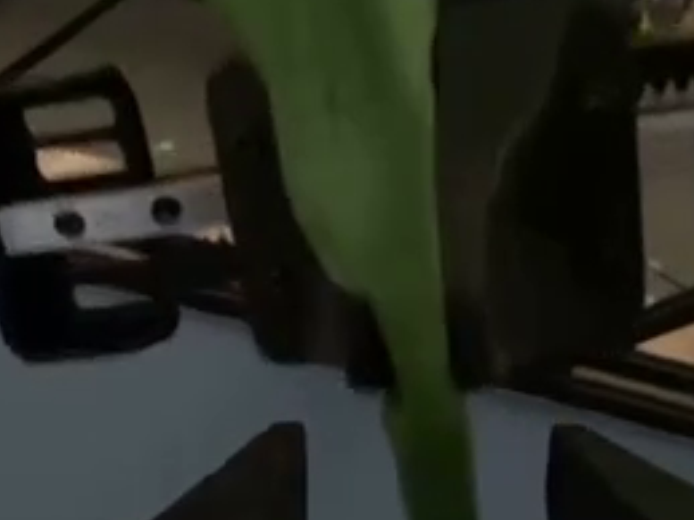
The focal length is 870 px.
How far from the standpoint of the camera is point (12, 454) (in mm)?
579

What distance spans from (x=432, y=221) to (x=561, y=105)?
0.056 meters

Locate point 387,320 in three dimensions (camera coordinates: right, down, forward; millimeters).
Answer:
(4, 6, 92)

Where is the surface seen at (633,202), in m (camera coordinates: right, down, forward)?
(0.049, -0.010, 0.148)

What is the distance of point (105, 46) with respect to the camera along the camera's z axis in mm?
3105

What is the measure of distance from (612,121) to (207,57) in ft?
10.064

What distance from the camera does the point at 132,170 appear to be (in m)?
0.178

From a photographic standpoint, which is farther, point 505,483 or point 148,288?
point 505,483

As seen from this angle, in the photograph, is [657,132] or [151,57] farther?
[151,57]

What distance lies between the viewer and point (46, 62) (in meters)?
2.959

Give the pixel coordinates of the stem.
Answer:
(432, 499)

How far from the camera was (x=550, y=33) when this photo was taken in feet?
0.453

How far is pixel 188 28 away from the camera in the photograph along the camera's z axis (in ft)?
10.932

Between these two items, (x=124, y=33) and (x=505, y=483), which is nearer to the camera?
(x=505, y=483)

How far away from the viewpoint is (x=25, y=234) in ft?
0.573

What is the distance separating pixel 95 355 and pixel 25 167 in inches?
1.64

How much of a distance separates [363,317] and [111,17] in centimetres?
345.6

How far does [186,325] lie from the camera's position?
70.8cm
